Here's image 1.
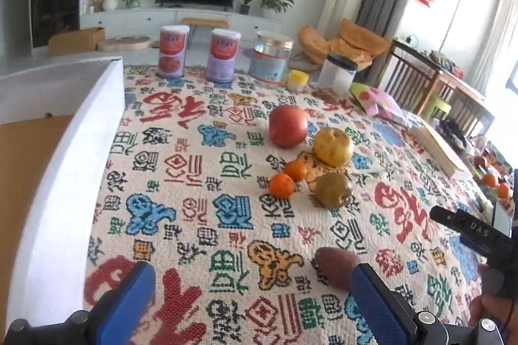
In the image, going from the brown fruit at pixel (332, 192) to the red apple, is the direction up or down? up
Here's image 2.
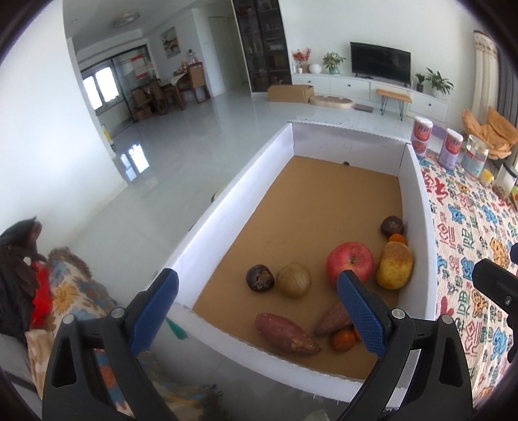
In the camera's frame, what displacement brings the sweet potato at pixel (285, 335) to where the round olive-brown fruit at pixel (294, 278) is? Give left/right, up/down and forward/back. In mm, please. right by 16 / up by 57 / forward by 49
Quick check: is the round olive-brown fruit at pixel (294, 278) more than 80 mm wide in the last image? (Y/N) N.
